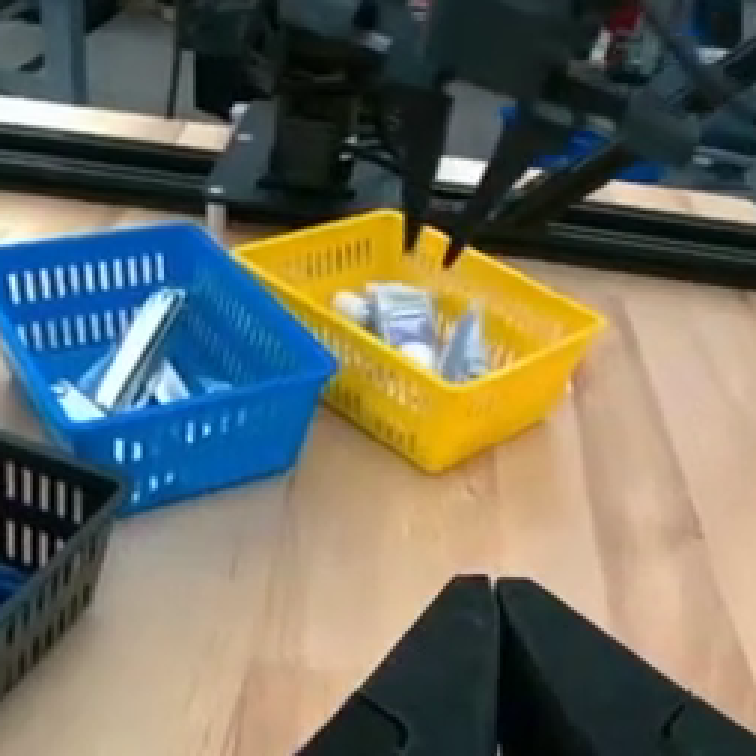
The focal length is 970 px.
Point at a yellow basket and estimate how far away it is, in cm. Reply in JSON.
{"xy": [439, 421], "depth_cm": 41.1}
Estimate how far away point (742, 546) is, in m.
0.424
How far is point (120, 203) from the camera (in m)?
0.626
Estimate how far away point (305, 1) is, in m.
0.514
